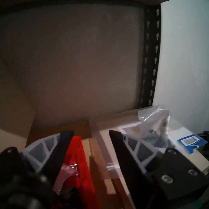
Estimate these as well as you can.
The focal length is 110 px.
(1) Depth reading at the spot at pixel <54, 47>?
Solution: Around 0.271 m.
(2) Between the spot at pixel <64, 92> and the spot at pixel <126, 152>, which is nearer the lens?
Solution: The spot at pixel <126, 152>.
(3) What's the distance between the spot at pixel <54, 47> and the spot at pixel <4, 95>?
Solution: Around 0.178 m.
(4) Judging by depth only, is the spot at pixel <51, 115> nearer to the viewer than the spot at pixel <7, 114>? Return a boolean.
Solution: False
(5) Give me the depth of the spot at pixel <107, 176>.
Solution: Around 0.178 m.
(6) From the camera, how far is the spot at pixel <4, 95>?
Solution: Around 0.179 m.
